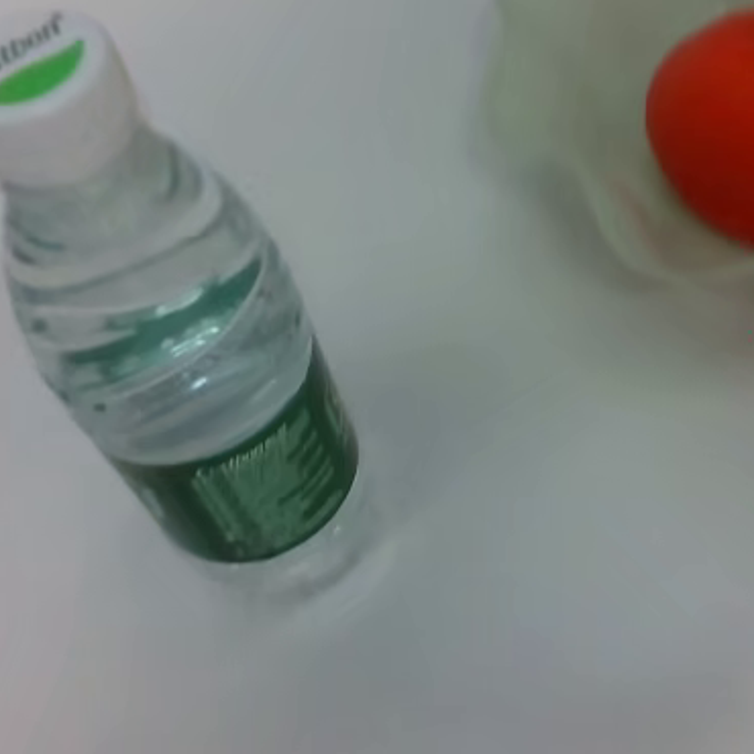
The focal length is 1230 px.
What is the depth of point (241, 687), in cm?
33.1
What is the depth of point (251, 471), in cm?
29.0
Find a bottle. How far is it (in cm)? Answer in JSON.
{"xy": [162, 314], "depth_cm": 25.3}
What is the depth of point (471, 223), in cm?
41.7
